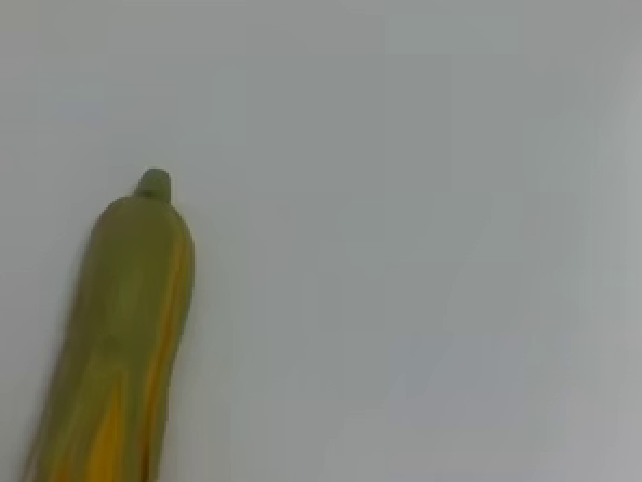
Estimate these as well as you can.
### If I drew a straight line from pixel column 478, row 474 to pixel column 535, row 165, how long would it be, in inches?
5.9 inches

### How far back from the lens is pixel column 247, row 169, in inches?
24.9 inches

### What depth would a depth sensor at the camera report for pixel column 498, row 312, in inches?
23.1 inches

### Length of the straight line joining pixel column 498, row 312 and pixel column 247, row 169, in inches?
5.5 inches

